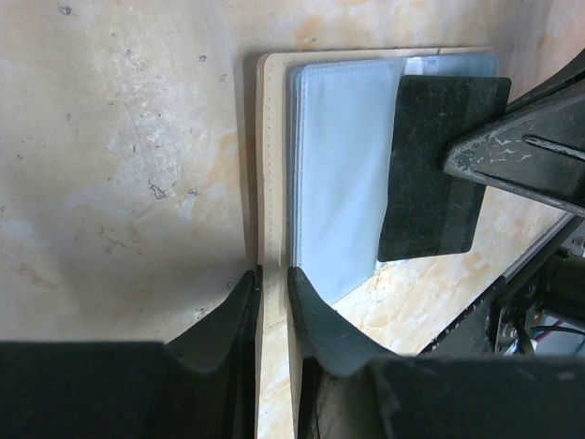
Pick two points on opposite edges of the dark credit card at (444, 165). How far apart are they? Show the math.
Actual span ≈ 8.6 cm
Edges: (433, 255), (455, 77)
Apparent span = √((455 − 433)² + (255 − 77)²) = 179 px
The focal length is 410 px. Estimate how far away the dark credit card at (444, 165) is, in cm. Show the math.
Depth = focal length × actual span / apparent span = 410 × 8.6 / 179 = 19.7 cm
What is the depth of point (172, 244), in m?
0.127
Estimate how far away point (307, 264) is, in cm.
15.8
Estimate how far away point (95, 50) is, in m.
0.097
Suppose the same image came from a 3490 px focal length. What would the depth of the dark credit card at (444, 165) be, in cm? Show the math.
Depth = focal length × actual span / apparent span = 3490 × 8.6 / 179 = 167.7 cm
